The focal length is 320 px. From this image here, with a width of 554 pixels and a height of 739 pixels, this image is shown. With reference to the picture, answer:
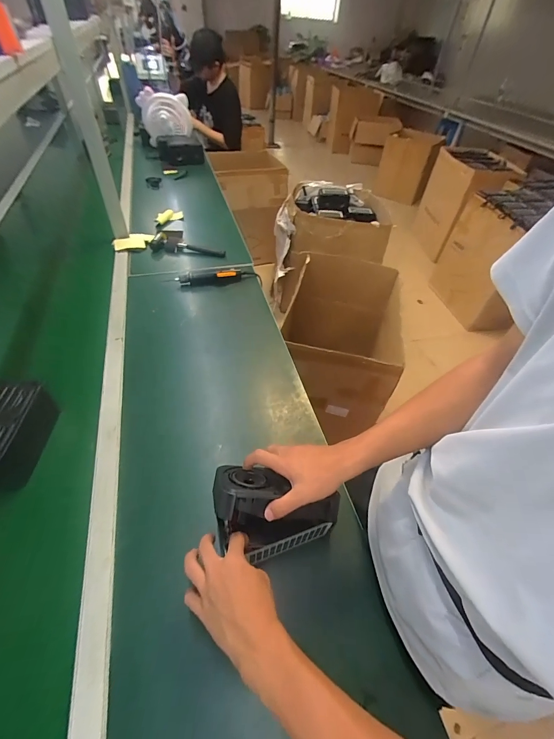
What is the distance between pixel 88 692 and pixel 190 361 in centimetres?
58.6

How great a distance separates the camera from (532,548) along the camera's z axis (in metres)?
0.23

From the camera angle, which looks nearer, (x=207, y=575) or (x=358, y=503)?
(x=207, y=575)

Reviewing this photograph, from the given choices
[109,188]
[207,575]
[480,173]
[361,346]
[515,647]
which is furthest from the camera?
[480,173]

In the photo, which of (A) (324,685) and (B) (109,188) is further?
(B) (109,188)

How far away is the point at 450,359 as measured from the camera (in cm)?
191.3

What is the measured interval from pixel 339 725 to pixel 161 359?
71.5 cm

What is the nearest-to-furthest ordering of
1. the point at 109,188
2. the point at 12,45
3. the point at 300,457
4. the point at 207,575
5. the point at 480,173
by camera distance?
the point at 207,575, the point at 300,457, the point at 12,45, the point at 109,188, the point at 480,173

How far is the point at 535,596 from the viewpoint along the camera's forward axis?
0.23m

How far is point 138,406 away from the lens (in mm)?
725

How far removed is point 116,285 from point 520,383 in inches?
40.55

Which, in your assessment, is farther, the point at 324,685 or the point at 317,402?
the point at 317,402

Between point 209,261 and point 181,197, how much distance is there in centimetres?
83.7

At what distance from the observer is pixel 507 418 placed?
11.12 inches

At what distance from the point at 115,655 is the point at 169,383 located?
491mm

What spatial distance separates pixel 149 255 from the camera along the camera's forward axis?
3.546ft

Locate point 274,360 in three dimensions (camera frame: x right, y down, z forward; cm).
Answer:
(-0.6, -2.2, 80.6)

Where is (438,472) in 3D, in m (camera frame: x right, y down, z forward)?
(0.186, 0.119, 0.369)

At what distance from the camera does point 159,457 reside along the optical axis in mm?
682

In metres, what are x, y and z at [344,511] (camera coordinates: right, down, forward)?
(0.135, 0.283, 0.636)

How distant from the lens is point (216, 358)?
81.8cm

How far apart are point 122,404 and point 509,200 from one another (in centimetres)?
231.7

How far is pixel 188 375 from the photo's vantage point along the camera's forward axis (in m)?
0.78
